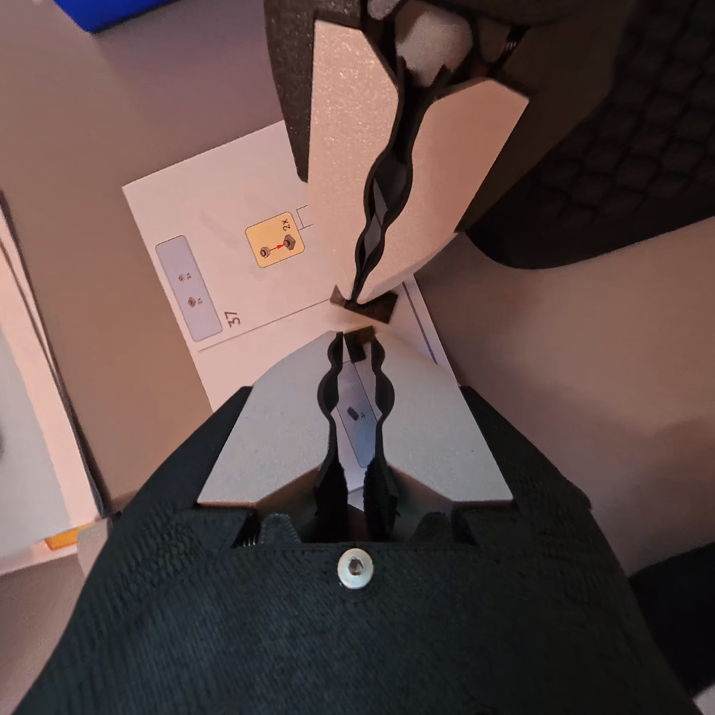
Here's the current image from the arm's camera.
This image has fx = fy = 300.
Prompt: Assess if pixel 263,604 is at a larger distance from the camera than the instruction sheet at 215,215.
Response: No

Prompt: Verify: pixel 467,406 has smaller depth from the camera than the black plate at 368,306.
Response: Yes

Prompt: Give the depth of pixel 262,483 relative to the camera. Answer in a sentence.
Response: Along the camera's viewing axis, pixel 262,483 is 6.6 centimetres out.

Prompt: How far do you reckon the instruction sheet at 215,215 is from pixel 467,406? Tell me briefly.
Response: Straight-line distance, the instruction sheet at 215,215 to pixel 467,406: 15.9 centimetres.

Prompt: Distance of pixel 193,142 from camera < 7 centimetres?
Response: No

